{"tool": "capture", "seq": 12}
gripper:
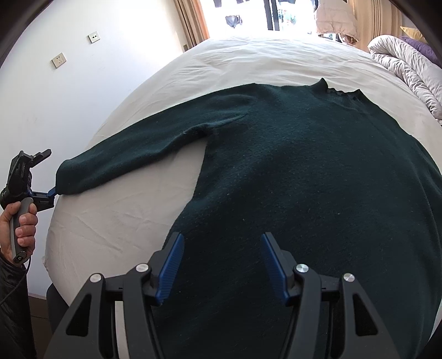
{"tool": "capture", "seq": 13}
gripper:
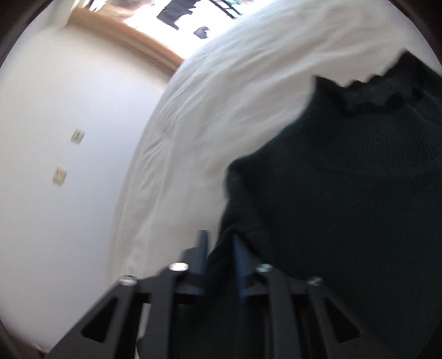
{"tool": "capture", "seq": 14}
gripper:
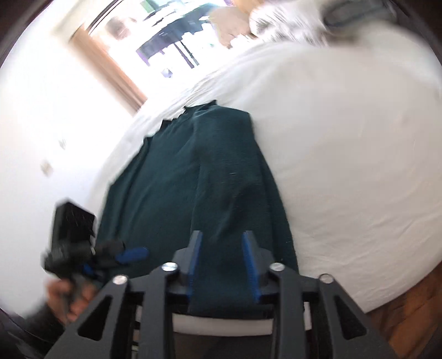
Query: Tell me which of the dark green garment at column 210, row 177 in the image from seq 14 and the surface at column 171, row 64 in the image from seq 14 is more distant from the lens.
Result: That would be the surface at column 171, row 64 in the image from seq 14.
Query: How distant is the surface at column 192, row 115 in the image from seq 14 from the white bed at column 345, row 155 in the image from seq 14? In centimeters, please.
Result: Close to 41.6 cm.
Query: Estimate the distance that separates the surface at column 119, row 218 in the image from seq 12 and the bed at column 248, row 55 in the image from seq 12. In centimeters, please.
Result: I get 60.7 cm.
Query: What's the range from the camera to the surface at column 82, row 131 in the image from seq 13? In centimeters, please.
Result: Approximately 93.1 cm.
